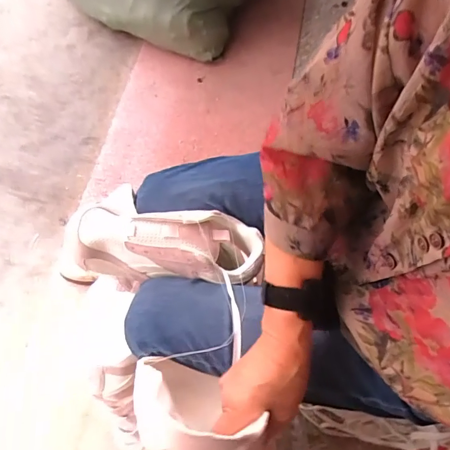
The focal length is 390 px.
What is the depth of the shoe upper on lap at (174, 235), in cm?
48.9
